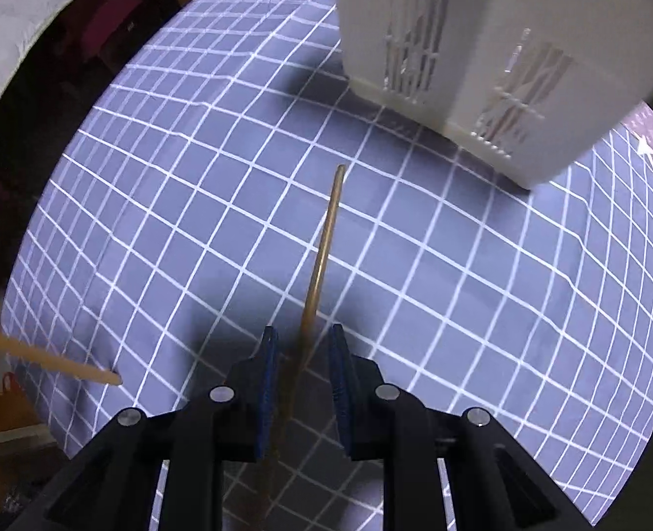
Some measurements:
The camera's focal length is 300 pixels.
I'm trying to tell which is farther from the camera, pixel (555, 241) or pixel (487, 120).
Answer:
pixel (555, 241)
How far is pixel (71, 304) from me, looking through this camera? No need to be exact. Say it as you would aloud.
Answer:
sixteen centimetres
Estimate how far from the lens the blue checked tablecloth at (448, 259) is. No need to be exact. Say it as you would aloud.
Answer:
fifteen centimetres
